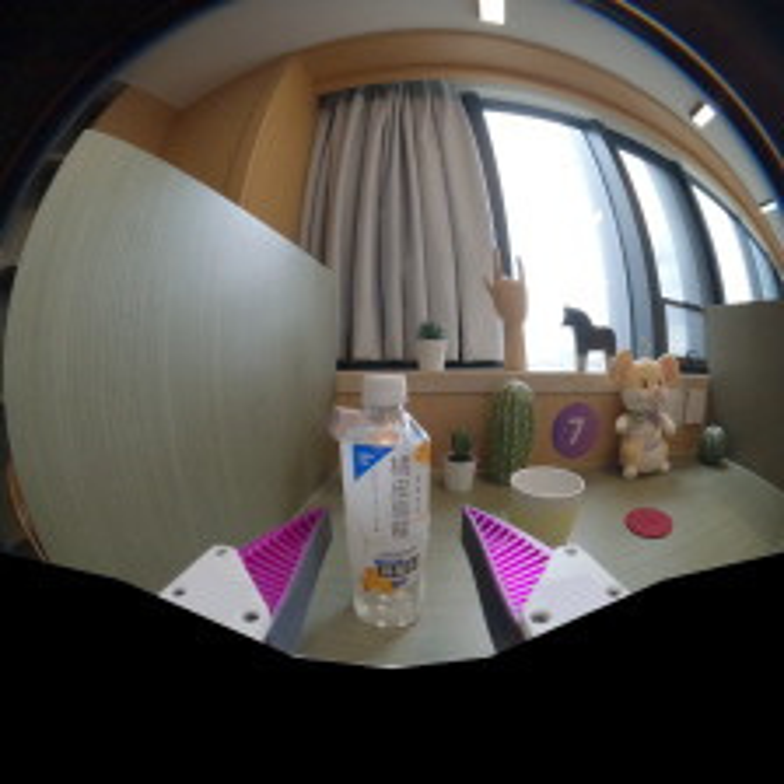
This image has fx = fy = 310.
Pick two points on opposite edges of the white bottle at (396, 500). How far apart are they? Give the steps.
Physical size ~ 5.7 cm
Endpoints: (344, 500), (428, 500)
Size in the image = 428 - 344 = 84 px
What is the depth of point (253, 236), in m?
0.29
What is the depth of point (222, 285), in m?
0.25
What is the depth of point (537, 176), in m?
1.03
